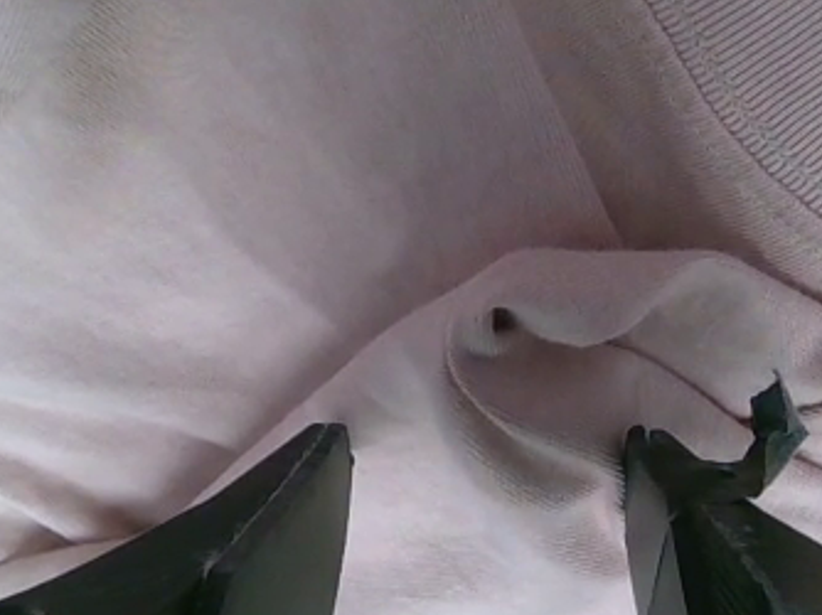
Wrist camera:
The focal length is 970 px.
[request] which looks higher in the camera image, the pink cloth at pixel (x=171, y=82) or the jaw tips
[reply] the pink cloth at pixel (x=171, y=82)
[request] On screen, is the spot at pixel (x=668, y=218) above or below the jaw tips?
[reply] above
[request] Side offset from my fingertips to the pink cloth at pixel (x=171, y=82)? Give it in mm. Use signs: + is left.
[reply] 46
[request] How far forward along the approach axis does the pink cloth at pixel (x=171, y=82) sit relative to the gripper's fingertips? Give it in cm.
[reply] 3.6
